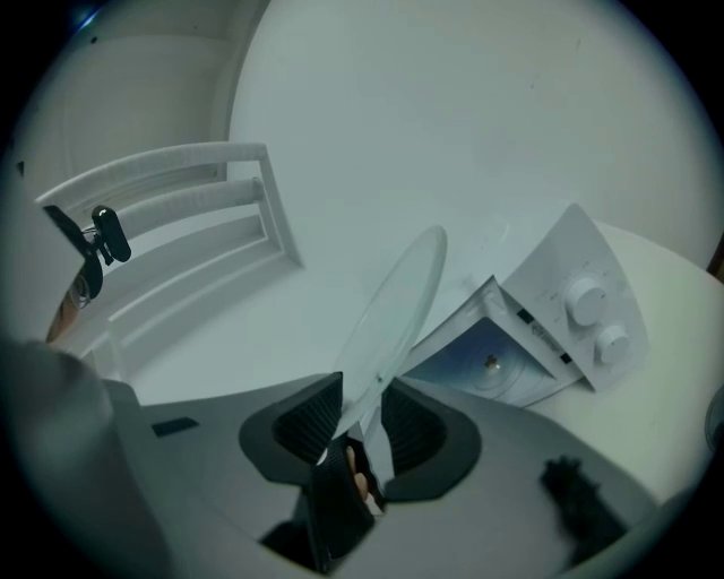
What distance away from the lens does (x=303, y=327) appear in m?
0.665

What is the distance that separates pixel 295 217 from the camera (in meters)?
0.737

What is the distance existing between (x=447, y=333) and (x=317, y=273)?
0.730 metres

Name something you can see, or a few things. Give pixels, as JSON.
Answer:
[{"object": "plate", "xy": [395, 305]}]

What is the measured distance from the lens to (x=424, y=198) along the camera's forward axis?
0.417 meters

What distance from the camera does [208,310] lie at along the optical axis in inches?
21.56

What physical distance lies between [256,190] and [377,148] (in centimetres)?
71.6

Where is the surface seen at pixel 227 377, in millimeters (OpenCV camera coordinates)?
(-440, 282, 434)

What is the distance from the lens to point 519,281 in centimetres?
11.2

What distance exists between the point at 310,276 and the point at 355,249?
0.357m

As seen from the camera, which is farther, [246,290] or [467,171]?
[246,290]

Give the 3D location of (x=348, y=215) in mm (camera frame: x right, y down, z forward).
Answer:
(-51, -268, 576)

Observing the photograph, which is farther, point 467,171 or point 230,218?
point 230,218

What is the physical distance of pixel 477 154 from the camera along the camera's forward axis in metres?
0.291

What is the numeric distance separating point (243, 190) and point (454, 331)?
105.0cm

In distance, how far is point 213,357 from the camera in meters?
0.450

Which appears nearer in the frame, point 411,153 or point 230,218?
point 411,153

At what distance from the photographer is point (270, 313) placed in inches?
25.62
